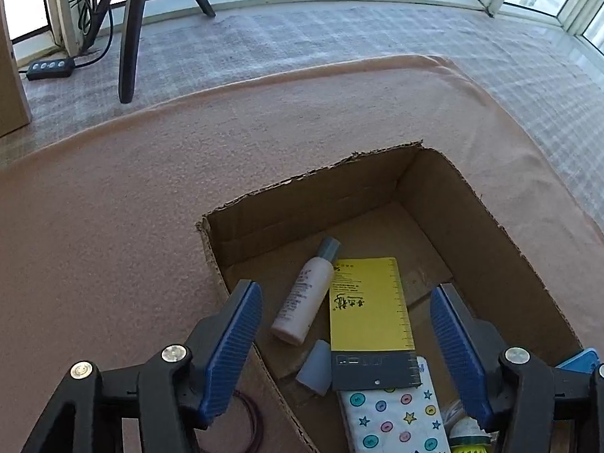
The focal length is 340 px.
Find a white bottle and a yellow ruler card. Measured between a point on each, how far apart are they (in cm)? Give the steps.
White bottle: pixel (303, 295), depth ≈ 18.8 cm
Yellow ruler card: pixel (372, 306), depth ≈ 20.4 cm
Offset across the image ≈ 4.3 cm
Depth offset = 20.4 - 18.8 = 1.6 cm
Straight-line distance = sqrt(offset across the image^2 + depth offset^2) = sqrt(4.3^2 + 1.6^2) = 4.6 cm
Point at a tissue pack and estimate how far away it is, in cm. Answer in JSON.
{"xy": [392, 433], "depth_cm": 14.7}
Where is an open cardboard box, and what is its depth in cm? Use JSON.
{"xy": [477, 207], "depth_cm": 22.2}
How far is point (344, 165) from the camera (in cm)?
20.3
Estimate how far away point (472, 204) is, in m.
0.224
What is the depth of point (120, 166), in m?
0.228
